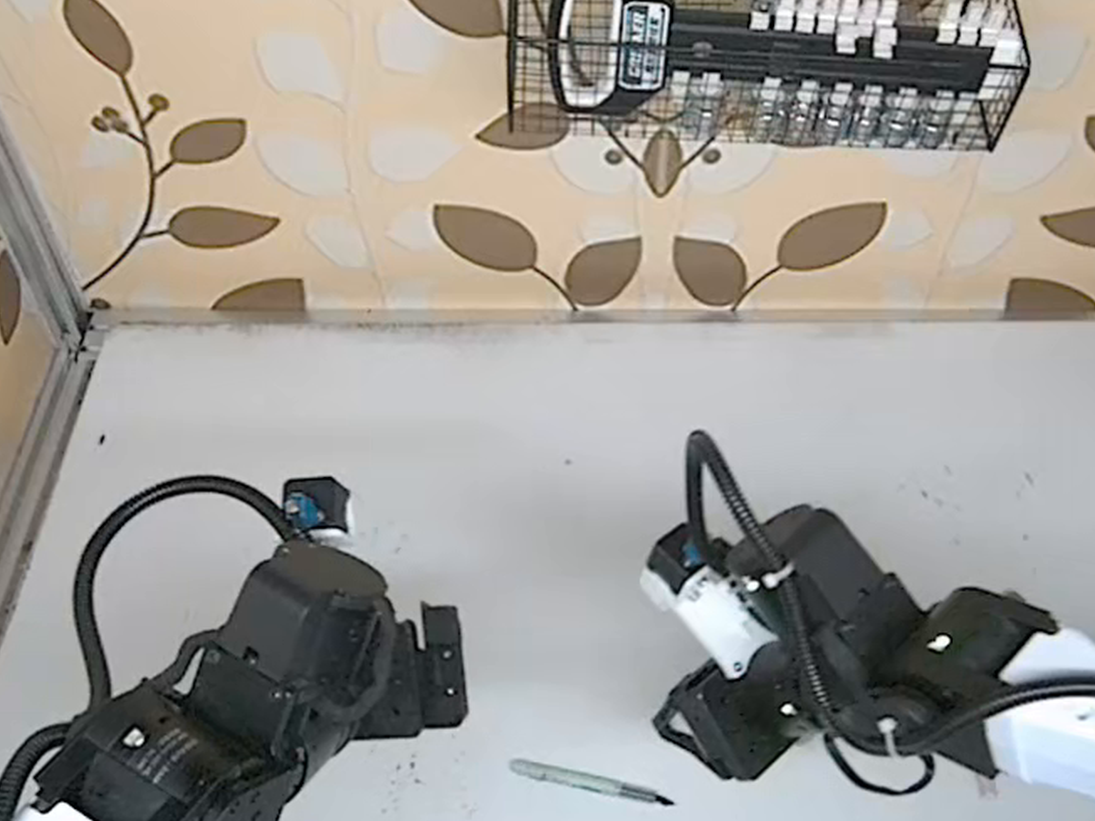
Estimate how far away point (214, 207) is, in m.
1.159
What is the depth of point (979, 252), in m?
1.202
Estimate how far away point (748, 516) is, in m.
0.628
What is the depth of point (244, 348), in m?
1.217
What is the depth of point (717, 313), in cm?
125.3
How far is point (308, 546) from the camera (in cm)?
59.4
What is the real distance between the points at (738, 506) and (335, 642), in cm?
21.0
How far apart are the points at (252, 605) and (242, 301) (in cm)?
75.4
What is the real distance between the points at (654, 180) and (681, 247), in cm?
8.2
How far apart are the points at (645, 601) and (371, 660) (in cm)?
22.7
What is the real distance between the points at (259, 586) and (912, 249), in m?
0.827
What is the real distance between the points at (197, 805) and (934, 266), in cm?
92.6
